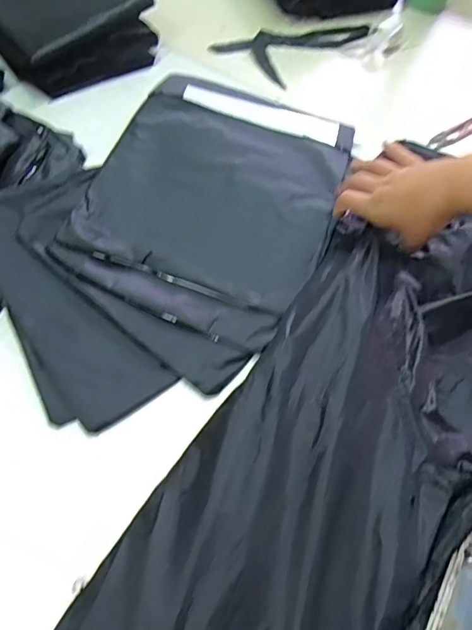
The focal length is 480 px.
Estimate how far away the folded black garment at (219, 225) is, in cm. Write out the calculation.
Edge pixels: (106, 158), (324, 252)
Actual size ≈ 27.8 cm
Apparent size = √((324 − 106)² + (252 − 158)²) = 237 px
Distance from the camera = focal length × actual size ÷ apparent size = 480 × 27.8 ÷ 237 = 56.3 cm
